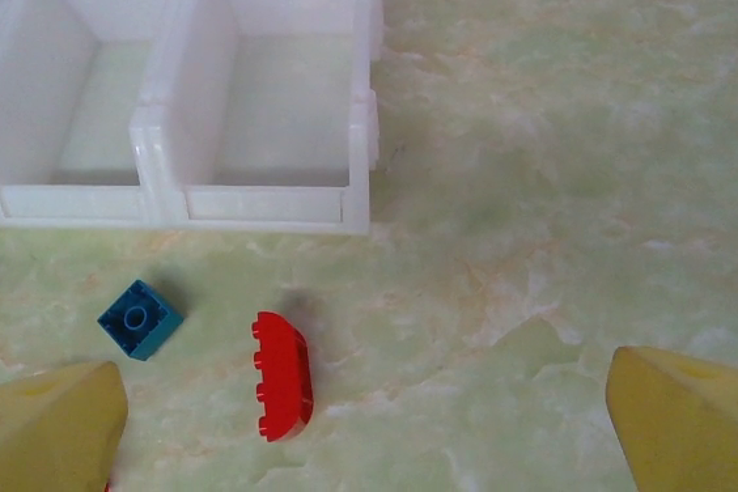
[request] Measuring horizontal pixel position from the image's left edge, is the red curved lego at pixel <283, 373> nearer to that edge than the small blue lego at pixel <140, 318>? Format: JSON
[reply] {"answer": "no"}
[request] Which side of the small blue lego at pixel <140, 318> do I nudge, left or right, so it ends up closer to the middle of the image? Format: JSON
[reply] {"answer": "left"}
